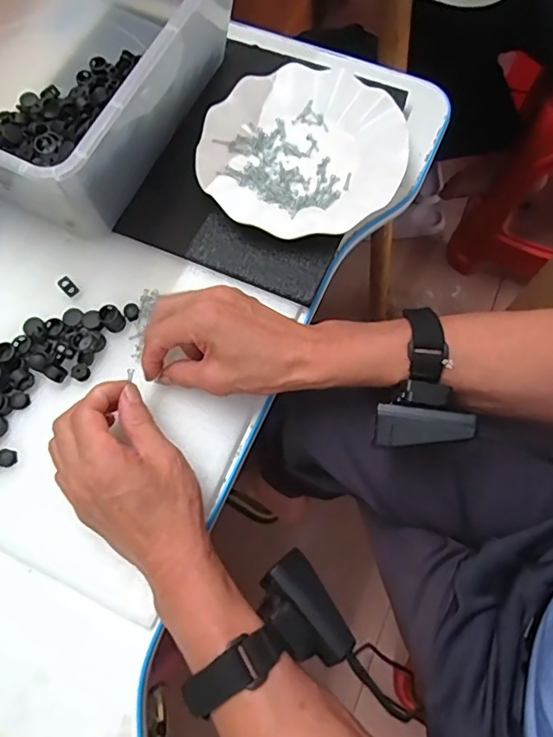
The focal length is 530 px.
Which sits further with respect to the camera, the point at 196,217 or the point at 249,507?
the point at 249,507

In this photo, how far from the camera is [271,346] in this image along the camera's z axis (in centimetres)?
37.5

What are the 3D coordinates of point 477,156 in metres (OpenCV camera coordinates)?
(0.376, -0.398, 0.955)

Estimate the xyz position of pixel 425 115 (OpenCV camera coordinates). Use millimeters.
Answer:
(150, -255, 513)

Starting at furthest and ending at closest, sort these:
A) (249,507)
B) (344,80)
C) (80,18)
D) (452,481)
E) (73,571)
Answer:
(249,507) > (80,18) > (344,80) > (452,481) > (73,571)

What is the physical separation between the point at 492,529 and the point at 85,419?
1.092 ft

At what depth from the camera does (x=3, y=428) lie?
1.419 ft

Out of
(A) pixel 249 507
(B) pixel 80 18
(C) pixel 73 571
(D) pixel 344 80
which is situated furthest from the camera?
(A) pixel 249 507

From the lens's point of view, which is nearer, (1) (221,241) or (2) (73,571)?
(2) (73,571)

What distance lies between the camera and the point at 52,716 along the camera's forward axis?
38.9 centimetres

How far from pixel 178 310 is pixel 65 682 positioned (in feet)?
0.879

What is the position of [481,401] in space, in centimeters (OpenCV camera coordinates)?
(15.1, 2.4, 38.8)

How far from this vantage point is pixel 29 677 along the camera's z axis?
1.304 ft

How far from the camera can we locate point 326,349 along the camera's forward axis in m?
0.378

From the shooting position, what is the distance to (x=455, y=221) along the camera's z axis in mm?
1175

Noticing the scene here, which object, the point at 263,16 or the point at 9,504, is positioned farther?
the point at 263,16

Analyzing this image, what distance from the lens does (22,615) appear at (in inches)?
15.94

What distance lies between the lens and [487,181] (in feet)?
3.308

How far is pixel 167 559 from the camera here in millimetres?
356

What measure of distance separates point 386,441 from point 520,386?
0.100 metres

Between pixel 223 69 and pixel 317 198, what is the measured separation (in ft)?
0.635

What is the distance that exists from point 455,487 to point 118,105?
387 mm

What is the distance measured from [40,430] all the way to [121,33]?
0.410m
